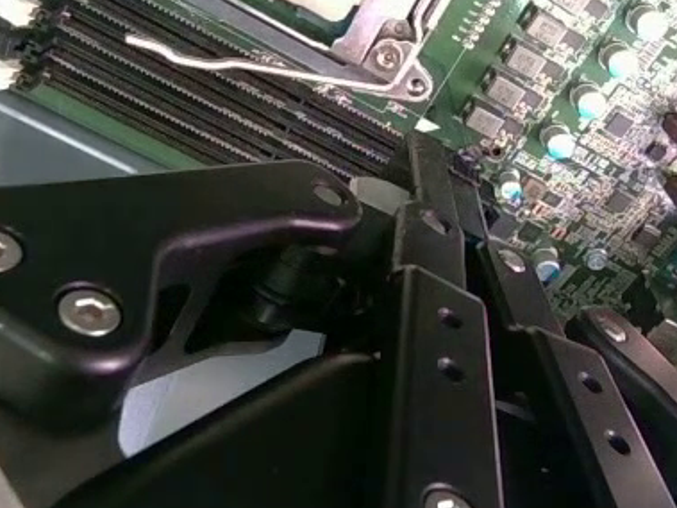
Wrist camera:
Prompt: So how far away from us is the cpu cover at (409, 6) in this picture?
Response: 18.7 cm

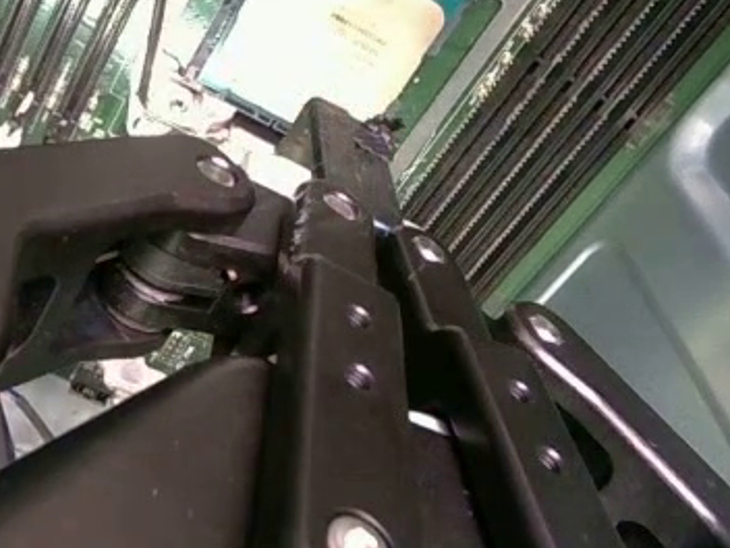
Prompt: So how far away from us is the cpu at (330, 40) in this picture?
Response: 18.9 cm

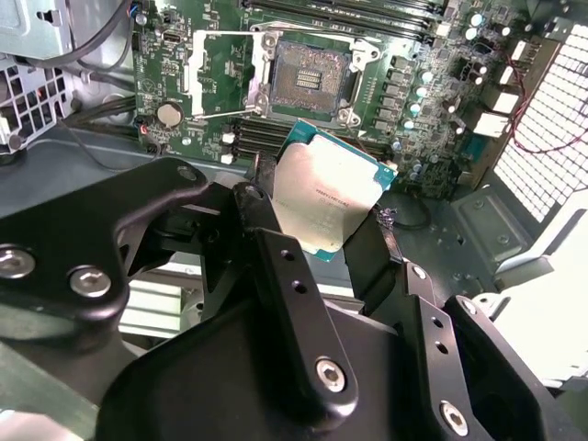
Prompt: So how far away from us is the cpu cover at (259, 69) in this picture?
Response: 28.5 cm

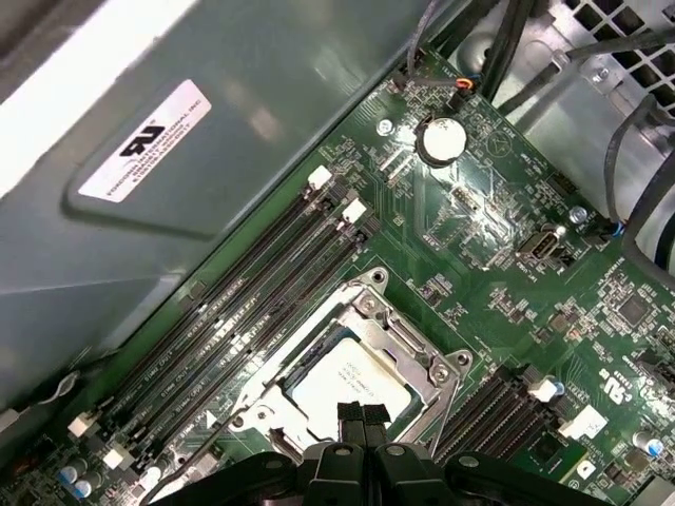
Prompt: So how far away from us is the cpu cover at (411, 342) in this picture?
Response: 18.9 cm

